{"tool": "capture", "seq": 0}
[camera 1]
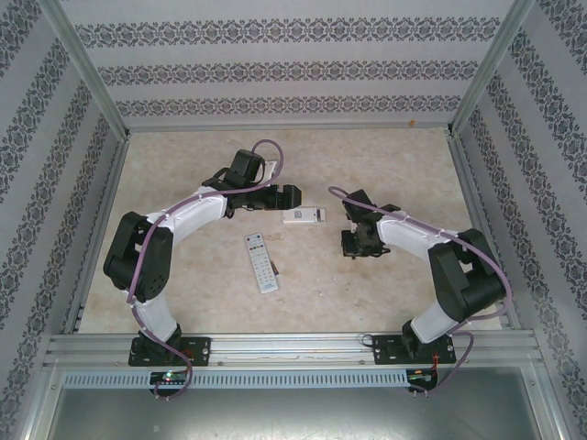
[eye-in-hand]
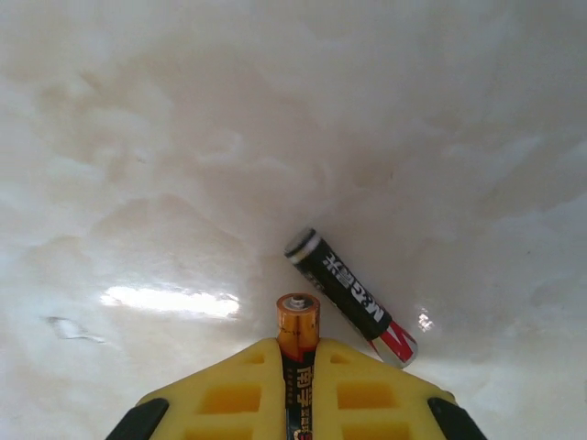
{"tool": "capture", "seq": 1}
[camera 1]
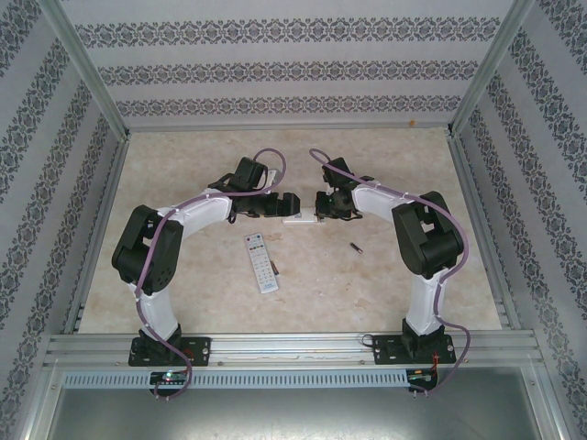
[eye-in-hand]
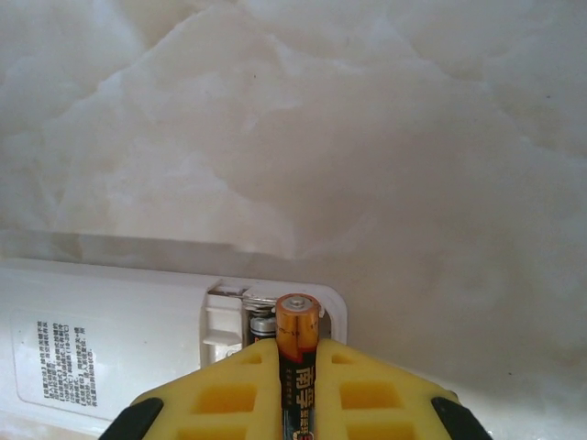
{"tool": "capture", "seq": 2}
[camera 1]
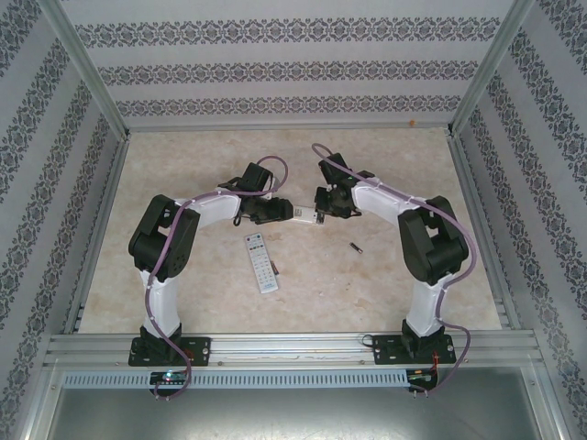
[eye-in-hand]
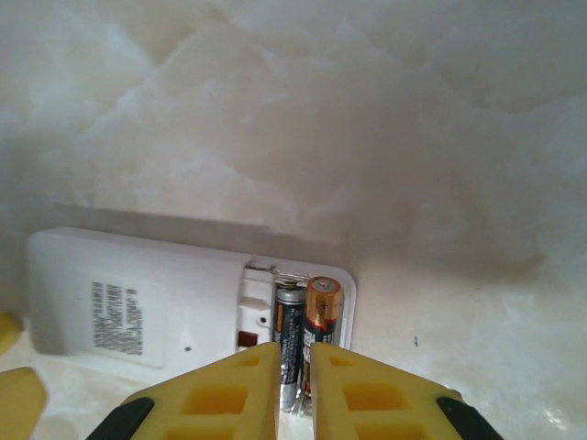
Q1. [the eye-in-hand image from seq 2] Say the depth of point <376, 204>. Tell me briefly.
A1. 118 millimeters from the camera.

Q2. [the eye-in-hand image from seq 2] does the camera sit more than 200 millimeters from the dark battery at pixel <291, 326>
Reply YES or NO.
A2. NO

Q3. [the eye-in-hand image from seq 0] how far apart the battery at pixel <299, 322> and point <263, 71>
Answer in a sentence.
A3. They're about 59 millimeters apart.

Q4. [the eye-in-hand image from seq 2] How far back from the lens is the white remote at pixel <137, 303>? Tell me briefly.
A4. 127 millimeters.

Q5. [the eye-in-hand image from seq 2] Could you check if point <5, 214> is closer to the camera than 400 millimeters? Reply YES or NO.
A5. YES

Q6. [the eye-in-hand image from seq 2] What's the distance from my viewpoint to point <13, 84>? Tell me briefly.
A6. 151 millimeters from the camera.

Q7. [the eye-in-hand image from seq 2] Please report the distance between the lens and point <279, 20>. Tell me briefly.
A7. Around 118 millimeters.

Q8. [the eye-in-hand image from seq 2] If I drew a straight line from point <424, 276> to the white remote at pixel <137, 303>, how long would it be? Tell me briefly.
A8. Straight line: 99 millimeters.

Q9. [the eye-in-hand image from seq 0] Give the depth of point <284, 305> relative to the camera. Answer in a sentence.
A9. I'd say 88 millimeters.

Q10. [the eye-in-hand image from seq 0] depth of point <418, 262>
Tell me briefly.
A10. 93 millimeters.

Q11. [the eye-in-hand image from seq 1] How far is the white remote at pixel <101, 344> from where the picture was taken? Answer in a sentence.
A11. It's roughly 104 millimeters from the lens.

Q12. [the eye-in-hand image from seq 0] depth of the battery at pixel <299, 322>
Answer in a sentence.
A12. The camera is 83 millimeters from the battery at pixel <299, 322>.

